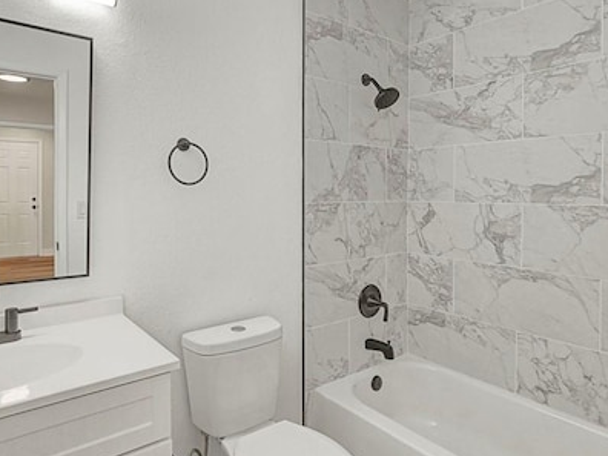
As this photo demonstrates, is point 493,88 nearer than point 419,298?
Yes

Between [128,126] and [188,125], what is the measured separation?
0.24m

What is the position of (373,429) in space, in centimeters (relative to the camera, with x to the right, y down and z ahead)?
(27, 82, 188)

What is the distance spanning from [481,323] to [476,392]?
1.10ft

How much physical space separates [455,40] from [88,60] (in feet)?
6.10

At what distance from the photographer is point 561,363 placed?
81.2 inches

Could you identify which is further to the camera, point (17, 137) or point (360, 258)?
point (360, 258)

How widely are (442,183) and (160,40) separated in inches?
64.5

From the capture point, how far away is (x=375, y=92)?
2.35 meters

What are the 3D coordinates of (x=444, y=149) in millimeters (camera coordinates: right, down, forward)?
(749, -434, 2403)

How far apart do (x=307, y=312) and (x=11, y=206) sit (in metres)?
1.36

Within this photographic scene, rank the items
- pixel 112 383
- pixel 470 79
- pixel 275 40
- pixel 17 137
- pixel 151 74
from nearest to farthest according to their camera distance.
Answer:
1. pixel 112 383
2. pixel 17 137
3. pixel 151 74
4. pixel 275 40
5. pixel 470 79

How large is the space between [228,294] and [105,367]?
0.77 metres

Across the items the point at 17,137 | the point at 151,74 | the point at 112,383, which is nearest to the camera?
the point at 112,383

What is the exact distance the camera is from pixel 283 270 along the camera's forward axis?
203 centimetres

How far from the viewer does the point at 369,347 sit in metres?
2.38

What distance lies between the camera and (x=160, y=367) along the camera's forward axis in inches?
44.1

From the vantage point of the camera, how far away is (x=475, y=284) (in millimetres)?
2337

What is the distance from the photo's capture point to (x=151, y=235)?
1.58 m

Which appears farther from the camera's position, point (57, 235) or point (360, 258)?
point (360, 258)

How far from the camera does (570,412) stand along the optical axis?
6.74ft

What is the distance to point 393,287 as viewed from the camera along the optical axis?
101 inches

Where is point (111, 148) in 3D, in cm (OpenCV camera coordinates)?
(-70, -29, 145)
